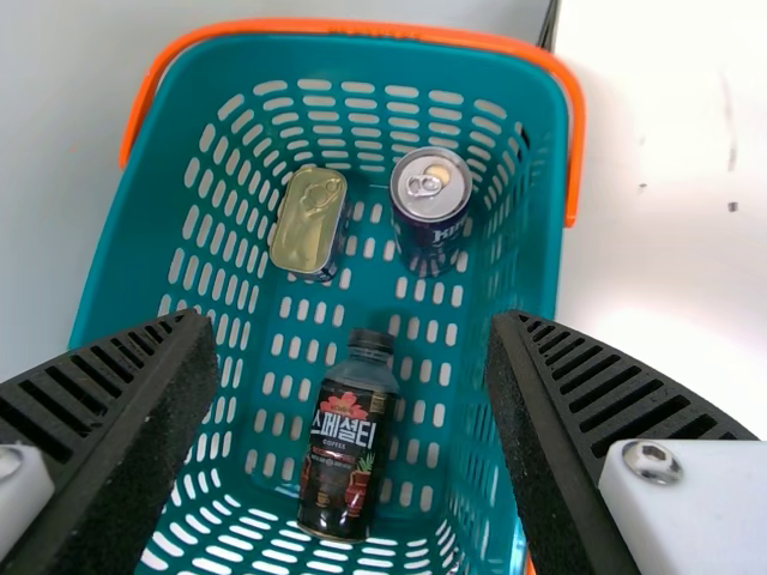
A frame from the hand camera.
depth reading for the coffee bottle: 35.9 centimeters.
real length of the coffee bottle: 16.0 centimeters.
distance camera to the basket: 28.8 centimeters.
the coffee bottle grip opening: 6.1 centimeters.
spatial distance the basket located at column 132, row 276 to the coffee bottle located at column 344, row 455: 20.0 centimeters.
